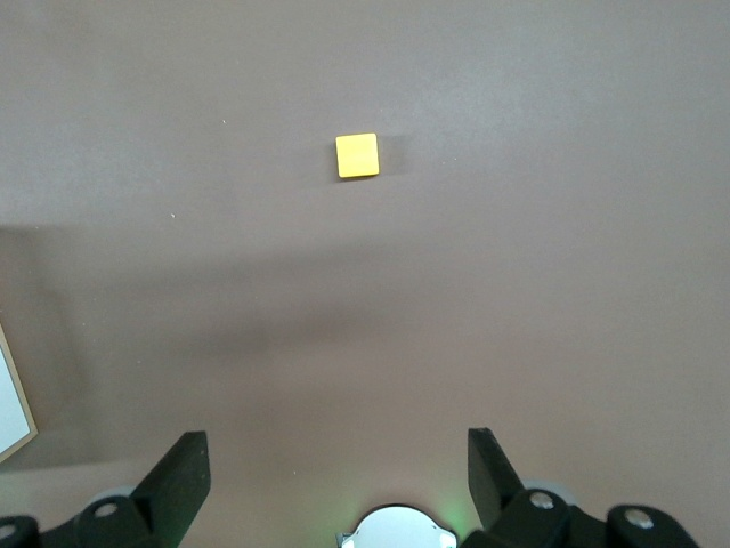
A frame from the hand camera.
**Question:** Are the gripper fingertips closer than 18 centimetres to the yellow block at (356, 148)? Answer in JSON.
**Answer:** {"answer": false}

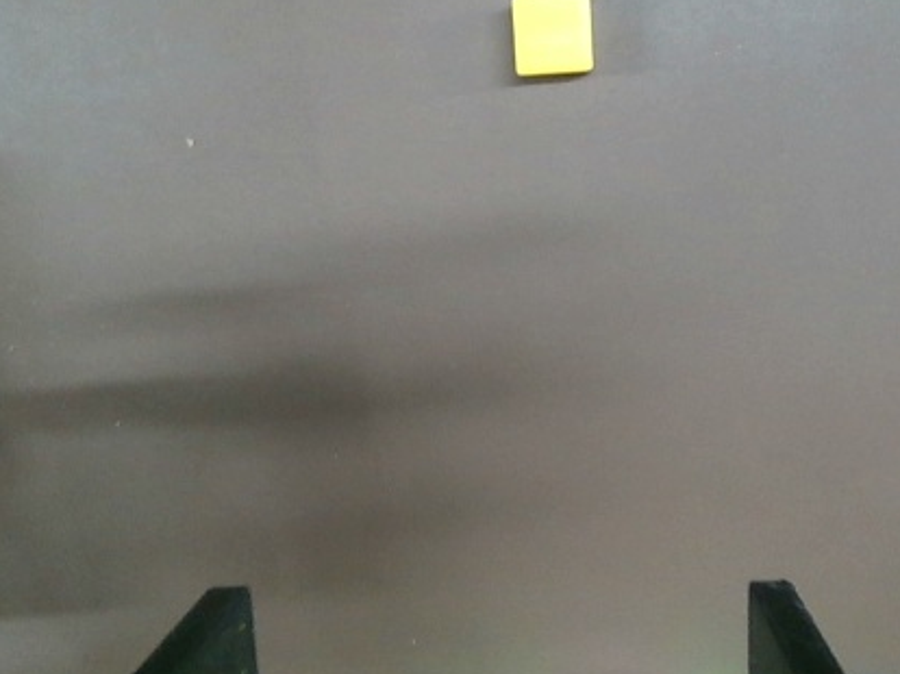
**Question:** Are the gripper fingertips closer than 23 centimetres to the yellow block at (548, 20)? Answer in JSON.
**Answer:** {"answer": false}

